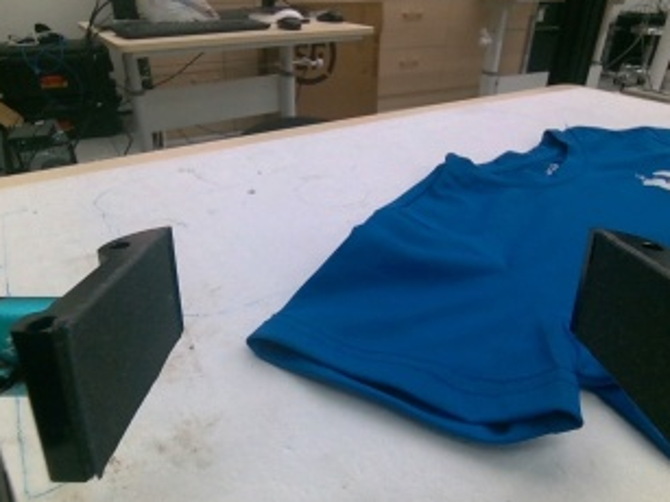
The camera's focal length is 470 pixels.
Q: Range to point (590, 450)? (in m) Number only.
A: 0.148
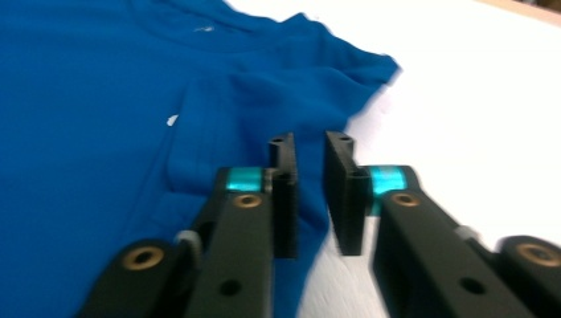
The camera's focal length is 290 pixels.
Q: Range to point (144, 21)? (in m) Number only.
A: 0.194
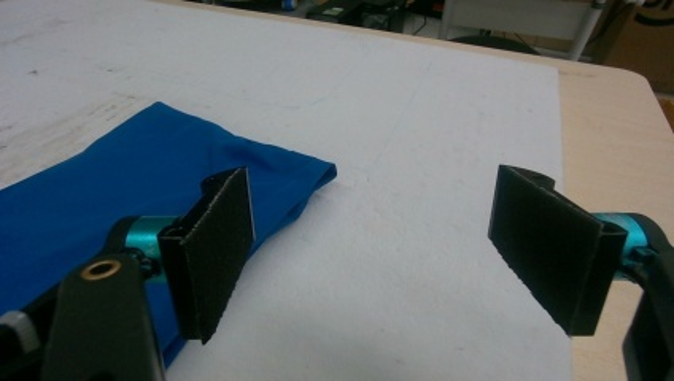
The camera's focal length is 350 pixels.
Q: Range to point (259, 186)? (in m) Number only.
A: 0.211
